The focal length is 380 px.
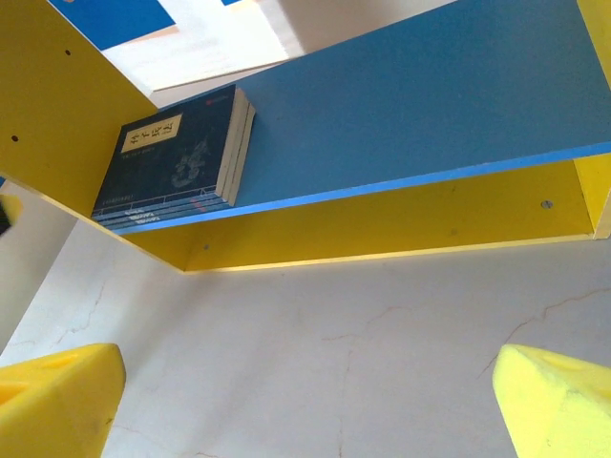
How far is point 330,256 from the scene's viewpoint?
1.469ft

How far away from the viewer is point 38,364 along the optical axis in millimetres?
79

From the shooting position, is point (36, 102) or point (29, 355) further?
point (29, 355)

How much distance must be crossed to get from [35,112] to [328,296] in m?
0.368

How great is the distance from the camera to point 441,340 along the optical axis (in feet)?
1.168

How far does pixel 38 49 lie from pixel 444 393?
0.535m

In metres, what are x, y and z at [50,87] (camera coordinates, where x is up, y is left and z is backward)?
(0.153, 0.274, -0.401)

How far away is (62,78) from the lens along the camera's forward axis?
41.5cm

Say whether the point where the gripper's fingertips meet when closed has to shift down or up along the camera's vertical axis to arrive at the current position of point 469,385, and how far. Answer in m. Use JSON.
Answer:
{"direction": "down", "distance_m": 0.104}

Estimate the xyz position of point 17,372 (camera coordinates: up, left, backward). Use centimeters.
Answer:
(-2.9, 5.8, -7.5)

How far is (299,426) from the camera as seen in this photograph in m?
0.378

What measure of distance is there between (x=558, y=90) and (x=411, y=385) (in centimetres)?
27.2

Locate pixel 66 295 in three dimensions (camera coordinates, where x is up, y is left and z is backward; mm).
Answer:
(-120, 430, -675)

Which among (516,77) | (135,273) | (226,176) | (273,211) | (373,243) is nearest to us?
(516,77)

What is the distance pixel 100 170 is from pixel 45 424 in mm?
434

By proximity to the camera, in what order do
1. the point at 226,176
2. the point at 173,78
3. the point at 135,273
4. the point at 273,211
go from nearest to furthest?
1. the point at 226,176
2. the point at 273,211
3. the point at 135,273
4. the point at 173,78

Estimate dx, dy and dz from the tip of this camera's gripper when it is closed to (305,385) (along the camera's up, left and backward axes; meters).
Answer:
(-0.132, -0.001, -0.301)

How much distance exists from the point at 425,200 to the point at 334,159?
0.492ft

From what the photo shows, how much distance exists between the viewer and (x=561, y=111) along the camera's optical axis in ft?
0.839

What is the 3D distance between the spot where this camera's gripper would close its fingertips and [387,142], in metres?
0.247

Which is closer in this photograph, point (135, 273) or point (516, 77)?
point (516, 77)

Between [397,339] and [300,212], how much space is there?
0.207 metres

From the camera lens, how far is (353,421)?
1.173ft

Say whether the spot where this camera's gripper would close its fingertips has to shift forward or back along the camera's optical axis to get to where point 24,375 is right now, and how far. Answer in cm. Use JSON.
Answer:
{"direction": "back", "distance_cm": 2.1}

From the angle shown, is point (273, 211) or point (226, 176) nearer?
point (226, 176)

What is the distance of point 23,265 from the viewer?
0.756m

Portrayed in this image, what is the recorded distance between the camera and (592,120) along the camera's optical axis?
0.244 m
